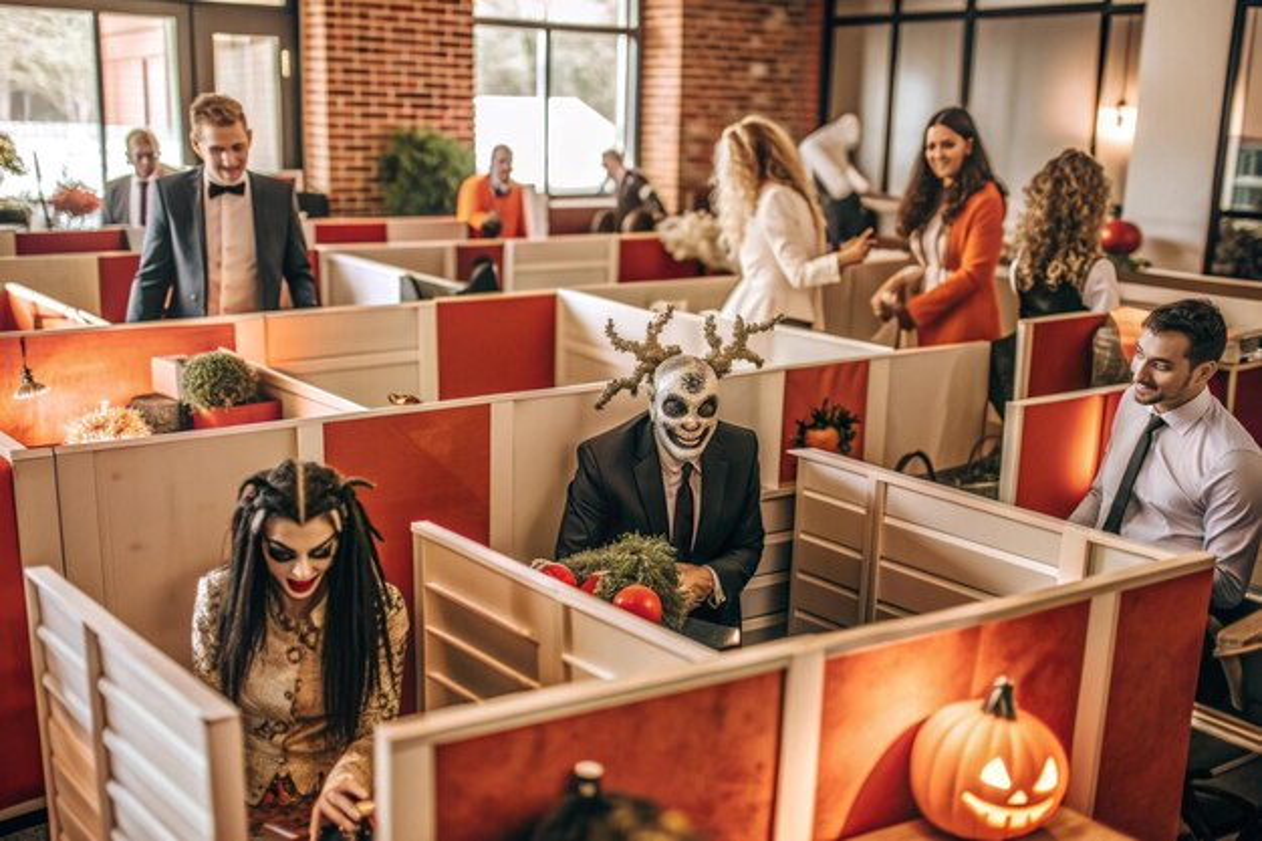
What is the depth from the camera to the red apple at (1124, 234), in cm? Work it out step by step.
Opposite edges: (1101, 236), (1143, 236)
Real size across the view ≈ 27.3 cm
Apparent size = 1143 − 1101 = 42 px
Focal length ≈ 1420 px
Depth = focal length × real size / apparent size = 1420 × 27.3 / 42 = 923.0 cm
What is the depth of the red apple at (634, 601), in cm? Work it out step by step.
Opposite edges: (614, 596), (663, 616)
Real size across the view ≈ 10.8 cm
Apparent size = √((663 − 614)² + (616 − 596)²) = 53 px
Depth = focal length × real size / apparent size = 1420 × 10.8 / 53 = 289.4 cm
